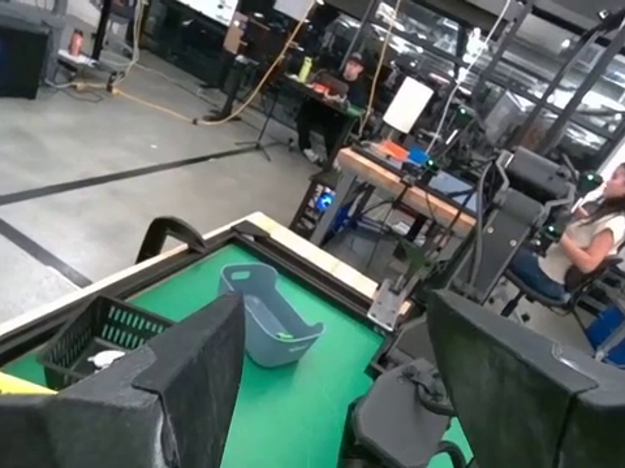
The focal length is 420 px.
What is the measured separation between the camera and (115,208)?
2287mm

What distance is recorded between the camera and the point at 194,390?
2.68 inches

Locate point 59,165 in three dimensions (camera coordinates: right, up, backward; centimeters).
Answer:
(-147.4, 39.8, -239.2)

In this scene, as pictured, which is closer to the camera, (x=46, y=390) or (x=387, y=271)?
(x=46, y=390)

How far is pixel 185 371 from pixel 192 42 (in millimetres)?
5495

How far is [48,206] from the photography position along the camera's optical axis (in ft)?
6.672

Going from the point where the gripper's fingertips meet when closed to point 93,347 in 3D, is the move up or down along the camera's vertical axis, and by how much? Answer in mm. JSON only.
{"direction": "down", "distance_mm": 101}

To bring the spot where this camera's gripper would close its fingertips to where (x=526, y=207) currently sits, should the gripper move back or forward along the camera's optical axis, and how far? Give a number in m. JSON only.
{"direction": "forward", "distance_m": 0.318}

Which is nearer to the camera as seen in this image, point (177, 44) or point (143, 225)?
point (143, 225)

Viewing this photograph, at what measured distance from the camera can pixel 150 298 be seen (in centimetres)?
55.1

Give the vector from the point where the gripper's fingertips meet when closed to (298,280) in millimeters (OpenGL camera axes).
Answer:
(-32, -63, -650)

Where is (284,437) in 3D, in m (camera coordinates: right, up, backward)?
(-0.031, -0.226, -0.463)

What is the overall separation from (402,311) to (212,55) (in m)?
4.831

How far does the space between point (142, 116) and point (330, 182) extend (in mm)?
2003

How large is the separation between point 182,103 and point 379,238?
2.937 meters

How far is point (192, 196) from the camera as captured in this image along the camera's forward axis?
2.825m

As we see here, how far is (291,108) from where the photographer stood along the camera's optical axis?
5160 mm

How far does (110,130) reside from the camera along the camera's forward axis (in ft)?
10.390

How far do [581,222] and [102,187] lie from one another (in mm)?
2731

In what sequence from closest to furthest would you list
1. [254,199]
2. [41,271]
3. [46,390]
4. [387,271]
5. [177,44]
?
1. [46,390]
2. [41,271]
3. [387,271]
4. [254,199]
5. [177,44]

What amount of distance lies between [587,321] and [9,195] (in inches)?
179.51

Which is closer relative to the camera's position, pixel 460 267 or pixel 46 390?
pixel 46 390

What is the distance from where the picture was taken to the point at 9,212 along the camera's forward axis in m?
1.855

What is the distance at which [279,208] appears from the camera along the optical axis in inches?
132.08

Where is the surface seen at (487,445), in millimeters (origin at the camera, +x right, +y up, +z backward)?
(33, -40, -80)

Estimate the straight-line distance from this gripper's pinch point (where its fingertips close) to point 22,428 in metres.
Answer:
0.082

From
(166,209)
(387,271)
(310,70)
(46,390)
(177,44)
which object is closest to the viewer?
(46,390)
